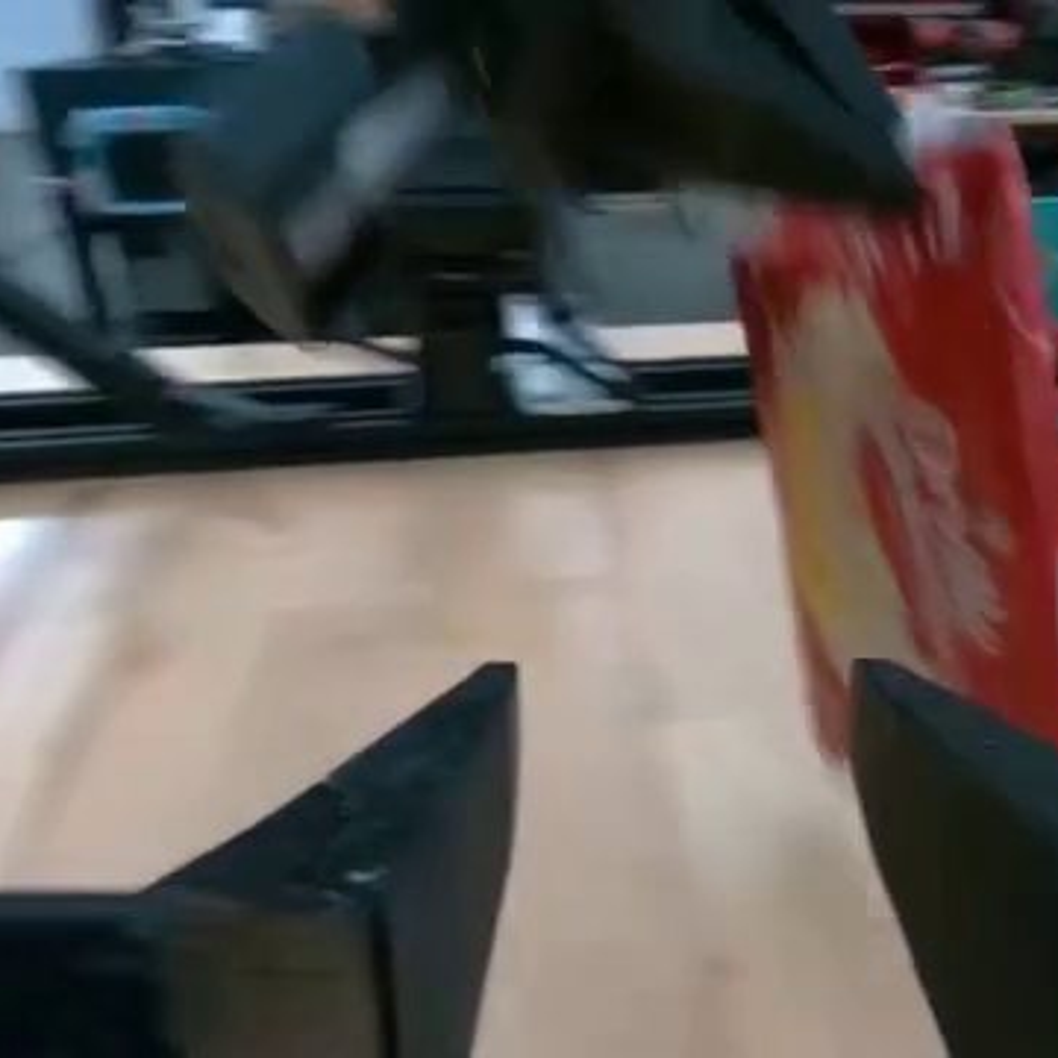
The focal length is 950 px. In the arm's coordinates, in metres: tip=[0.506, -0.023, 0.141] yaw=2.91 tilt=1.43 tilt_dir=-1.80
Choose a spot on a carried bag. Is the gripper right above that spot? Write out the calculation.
Carried bag: at (909, 442)
Going straight down, the gripper lands: below the picture
Error right in the picture ≈ 0.055 m
Error up in the picture ≈ 0.093 m
Picture right, in the arm's axes = (cos(yaw), sin(yaw)) = (cos(2.91), sin(2.91)) = (-0.973, 0.230)
Picture up, in the arm's axes = (-sin(yaw), cos(yaw)) = (-0.230, -0.973)
Move = error right × picture right + error up × picture up = 0.055 × (-0.973, 0.230) + 0.093 × (-0.230, -0.973) = (-0.075, -0.078) m
Target = tip + move = (0.506, -0.023) + (-0.075, -0.078) = (0.431, -0.101) m
Length of the move = √((-0.075)² + (-0.078)²) = 0.108 m
Lined up (within 0.02 m)? 0.108 ≥ 0.02, so no
